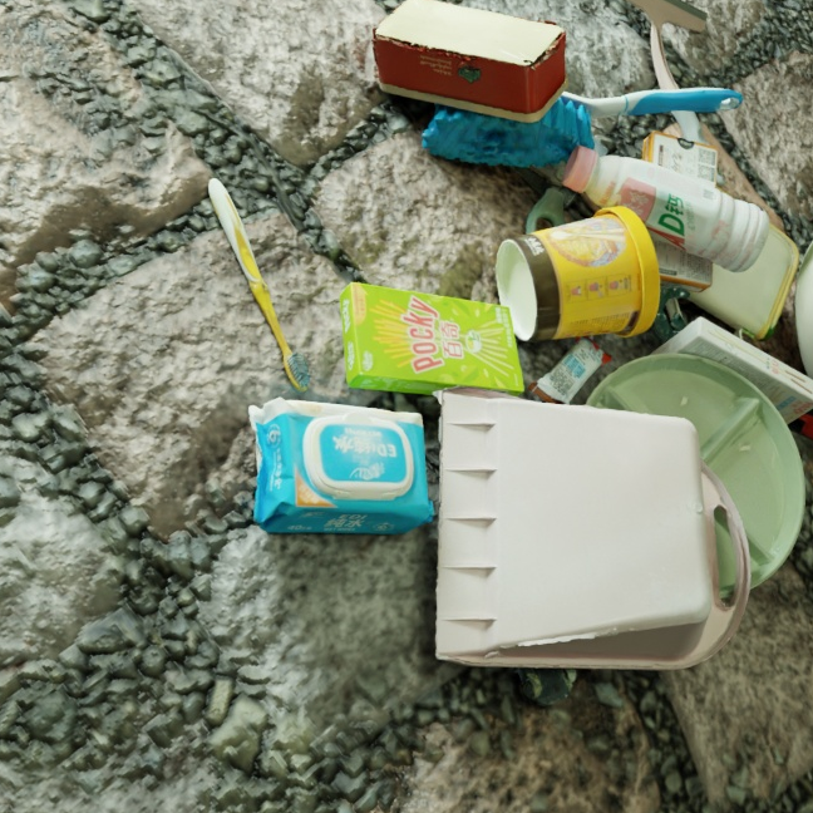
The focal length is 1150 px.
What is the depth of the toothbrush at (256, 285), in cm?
90.6
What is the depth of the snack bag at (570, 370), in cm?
105.1
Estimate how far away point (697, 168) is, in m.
1.13
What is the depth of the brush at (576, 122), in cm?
111.0
